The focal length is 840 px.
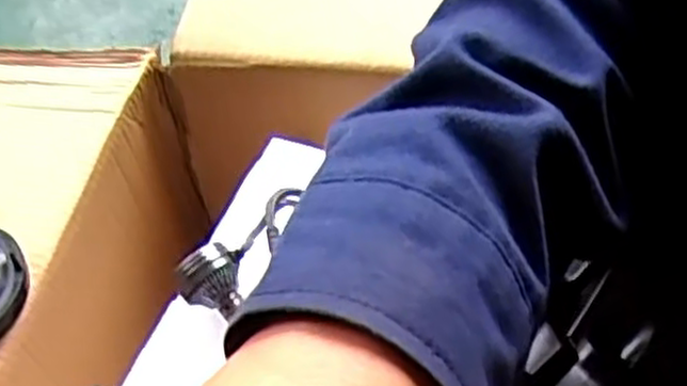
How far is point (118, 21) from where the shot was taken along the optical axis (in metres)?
1.063

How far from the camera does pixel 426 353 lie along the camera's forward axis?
0.578 ft

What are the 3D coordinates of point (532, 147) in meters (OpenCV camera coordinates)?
(0.050, -0.012, 0.220)

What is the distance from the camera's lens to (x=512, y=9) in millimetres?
279

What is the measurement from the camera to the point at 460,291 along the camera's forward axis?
0.191 meters

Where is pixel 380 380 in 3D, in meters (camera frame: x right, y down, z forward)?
(0.008, 0.038, 0.170)

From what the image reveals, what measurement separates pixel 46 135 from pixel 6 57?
6.3cm

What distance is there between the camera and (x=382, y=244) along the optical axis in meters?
0.191

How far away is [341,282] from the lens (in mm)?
183

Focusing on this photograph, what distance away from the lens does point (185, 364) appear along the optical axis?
446 millimetres

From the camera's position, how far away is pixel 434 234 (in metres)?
0.195

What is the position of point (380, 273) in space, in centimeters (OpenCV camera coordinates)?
(0.8, 1.8, 18.5)

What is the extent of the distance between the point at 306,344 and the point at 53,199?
513 mm

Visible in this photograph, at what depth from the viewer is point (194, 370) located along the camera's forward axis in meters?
0.446
